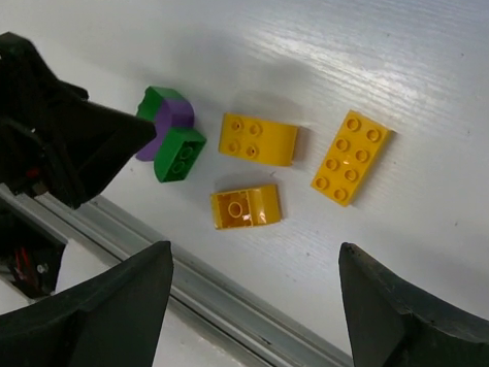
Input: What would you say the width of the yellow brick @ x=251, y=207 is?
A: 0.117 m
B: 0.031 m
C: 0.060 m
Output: B
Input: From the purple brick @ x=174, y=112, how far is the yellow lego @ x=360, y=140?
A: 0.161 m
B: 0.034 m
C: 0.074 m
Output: A
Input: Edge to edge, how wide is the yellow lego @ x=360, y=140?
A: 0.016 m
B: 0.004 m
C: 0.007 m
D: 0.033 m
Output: D
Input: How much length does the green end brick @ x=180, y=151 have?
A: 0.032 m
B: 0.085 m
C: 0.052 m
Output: C
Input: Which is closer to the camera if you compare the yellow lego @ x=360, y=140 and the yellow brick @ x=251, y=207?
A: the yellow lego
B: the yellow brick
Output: A
